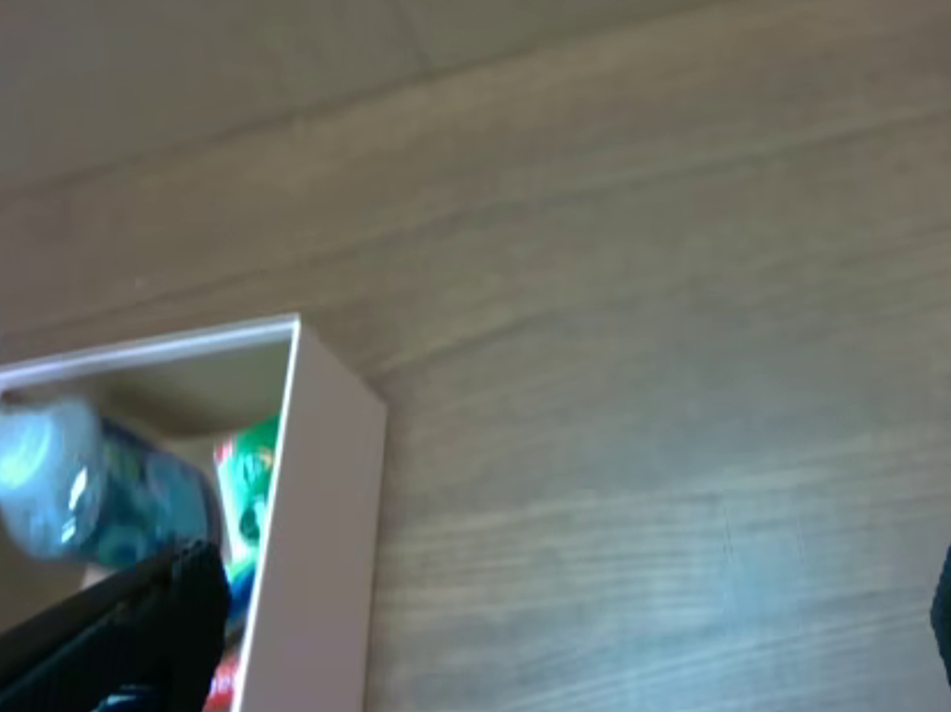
Aligning the TCP with the bottle at pixel 99,499 requires a shift to the left.
Along where the gripper points, the separation between its tips and the bottle at pixel 99,499 is 0.204 m.
